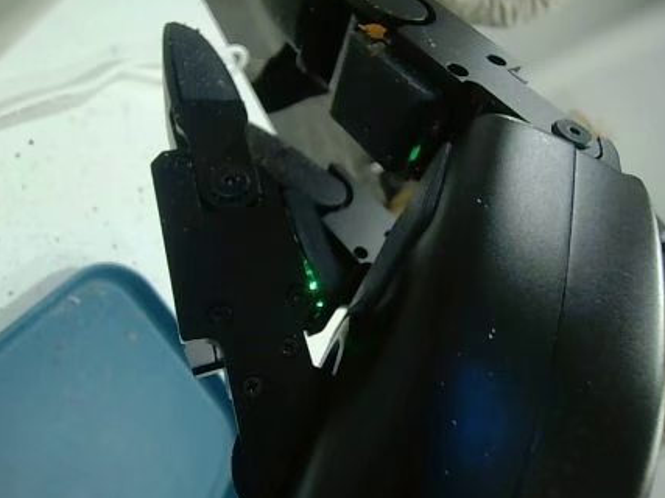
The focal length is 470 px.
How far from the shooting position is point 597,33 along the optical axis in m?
2.708

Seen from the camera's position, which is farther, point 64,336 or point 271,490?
point 64,336

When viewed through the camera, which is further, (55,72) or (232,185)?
(55,72)

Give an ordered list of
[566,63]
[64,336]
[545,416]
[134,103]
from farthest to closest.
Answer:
[566,63] → [134,103] → [64,336] → [545,416]

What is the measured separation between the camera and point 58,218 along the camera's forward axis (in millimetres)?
258

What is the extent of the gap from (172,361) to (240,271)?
236 mm

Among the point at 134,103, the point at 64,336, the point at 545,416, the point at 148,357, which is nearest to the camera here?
the point at 545,416

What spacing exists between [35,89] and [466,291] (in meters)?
0.304

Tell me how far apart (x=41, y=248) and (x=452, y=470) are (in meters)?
0.253

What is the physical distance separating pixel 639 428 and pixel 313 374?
4.3 cm

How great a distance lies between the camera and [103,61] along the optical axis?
329 mm

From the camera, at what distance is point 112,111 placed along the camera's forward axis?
1.056 feet

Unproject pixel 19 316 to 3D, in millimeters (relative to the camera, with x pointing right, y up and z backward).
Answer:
(-150, -32, -224)

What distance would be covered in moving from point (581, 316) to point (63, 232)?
26.8 cm

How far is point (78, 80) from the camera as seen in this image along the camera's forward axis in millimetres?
303

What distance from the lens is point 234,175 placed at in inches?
3.32

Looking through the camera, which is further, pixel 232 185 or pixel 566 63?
pixel 566 63

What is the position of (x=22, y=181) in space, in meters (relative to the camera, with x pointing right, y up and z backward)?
(-0.166, 0.036, -0.246)

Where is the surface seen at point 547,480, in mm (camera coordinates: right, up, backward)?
(24, -26, -54)

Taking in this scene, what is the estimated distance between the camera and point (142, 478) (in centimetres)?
24.9

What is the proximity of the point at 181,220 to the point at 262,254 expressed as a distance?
0.60 inches

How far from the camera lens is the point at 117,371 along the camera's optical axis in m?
0.255

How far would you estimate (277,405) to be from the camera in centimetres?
7.2
